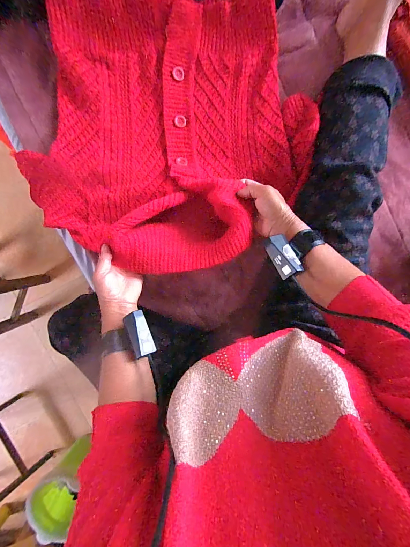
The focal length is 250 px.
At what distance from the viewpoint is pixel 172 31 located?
1.636 ft

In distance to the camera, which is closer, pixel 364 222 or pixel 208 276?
pixel 364 222

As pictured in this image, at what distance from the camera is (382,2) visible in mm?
463

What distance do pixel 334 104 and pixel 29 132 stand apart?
614mm

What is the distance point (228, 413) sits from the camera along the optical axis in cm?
27.6

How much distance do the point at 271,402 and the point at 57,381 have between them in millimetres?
1328

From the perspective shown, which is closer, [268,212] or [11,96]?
[268,212]

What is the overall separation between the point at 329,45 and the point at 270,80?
14.4cm

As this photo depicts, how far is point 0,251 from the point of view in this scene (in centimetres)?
120.4

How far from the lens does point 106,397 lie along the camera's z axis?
36.5cm

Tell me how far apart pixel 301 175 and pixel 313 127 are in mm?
91

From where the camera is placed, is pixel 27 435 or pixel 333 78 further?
pixel 27 435

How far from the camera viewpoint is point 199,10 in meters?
0.50

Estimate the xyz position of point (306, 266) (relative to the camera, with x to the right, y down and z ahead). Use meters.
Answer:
(0.154, -0.011, 0.383)

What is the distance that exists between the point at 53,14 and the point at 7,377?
141.1 centimetres

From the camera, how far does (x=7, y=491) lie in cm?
118.7

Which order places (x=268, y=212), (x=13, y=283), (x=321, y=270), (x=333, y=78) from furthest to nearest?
(x=13, y=283), (x=333, y=78), (x=268, y=212), (x=321, y=270)

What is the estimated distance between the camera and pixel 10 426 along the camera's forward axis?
4.011ft

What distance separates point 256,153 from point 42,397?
1.49 metres

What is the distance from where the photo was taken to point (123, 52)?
506mm

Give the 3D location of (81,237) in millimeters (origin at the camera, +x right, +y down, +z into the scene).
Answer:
(-259, -76, 532)

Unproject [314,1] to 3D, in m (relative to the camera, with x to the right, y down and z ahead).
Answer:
(0.221, -0.551, 0.511)

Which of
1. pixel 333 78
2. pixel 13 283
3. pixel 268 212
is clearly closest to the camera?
pixel 268 212
